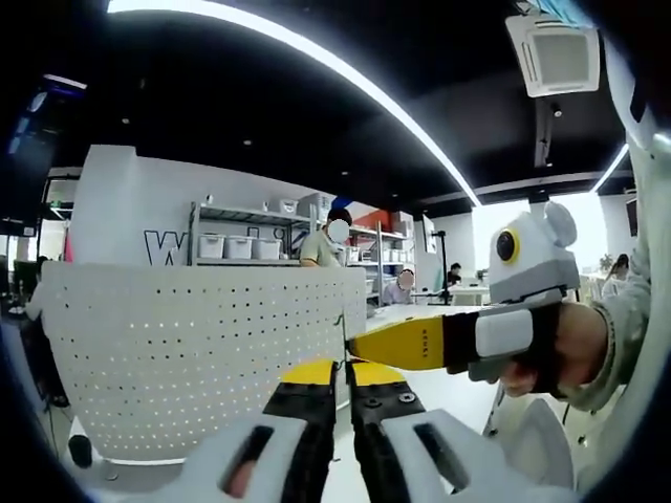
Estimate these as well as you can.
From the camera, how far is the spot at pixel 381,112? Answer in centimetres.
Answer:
~217.8 centimetres
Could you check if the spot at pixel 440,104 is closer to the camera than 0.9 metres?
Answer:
Nope
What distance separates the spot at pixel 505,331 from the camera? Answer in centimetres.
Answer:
~7.9 centimetres
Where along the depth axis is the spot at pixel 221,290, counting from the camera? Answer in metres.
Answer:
~0.319 metres
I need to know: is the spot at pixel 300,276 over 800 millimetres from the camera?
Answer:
Nope
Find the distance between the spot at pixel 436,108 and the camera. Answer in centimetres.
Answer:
~198.1 centimetres
